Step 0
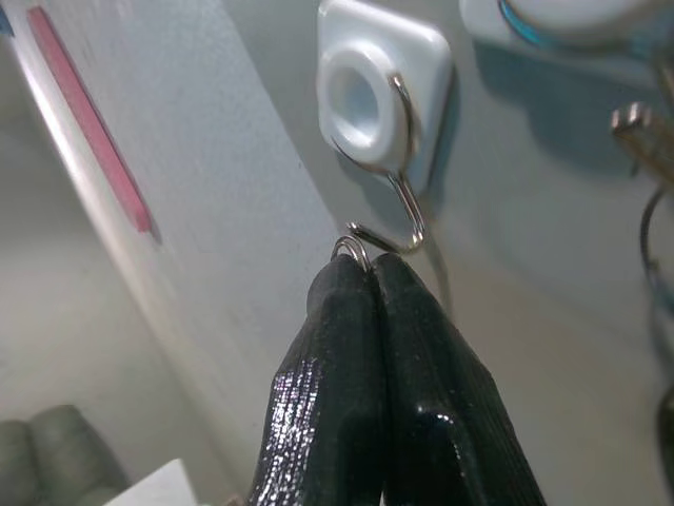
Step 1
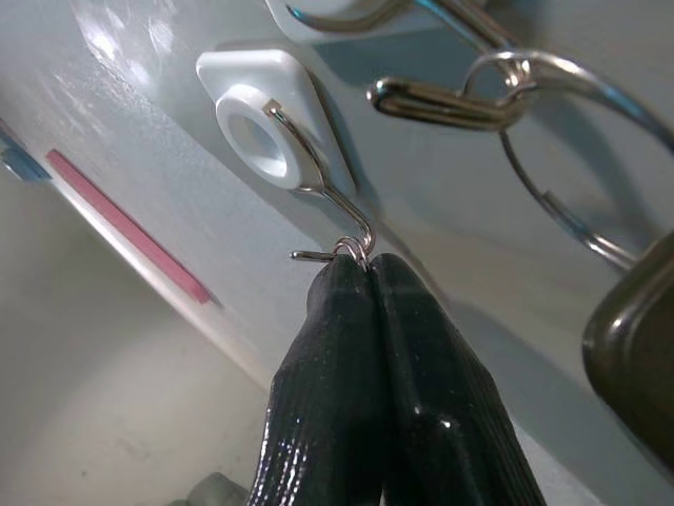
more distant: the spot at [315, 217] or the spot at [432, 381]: The spot at [315, 217]
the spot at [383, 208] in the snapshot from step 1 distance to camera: 109 millimetres
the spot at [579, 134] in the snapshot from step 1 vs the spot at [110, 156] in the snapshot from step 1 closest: The spot at [579, 134] in the snapshot from step 1
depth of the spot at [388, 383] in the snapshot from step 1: 63 millimetres
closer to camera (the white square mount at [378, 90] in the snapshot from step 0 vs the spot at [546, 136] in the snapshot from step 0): The spot at [546, 136] in the snapshot from step 0
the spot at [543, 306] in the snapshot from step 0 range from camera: 93 millimetres
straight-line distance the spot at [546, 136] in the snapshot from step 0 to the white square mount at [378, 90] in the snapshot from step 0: 40 millimetres
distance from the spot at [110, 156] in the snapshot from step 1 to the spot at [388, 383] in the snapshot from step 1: 377 millimetres
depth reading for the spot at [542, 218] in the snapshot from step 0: 84 millimetres
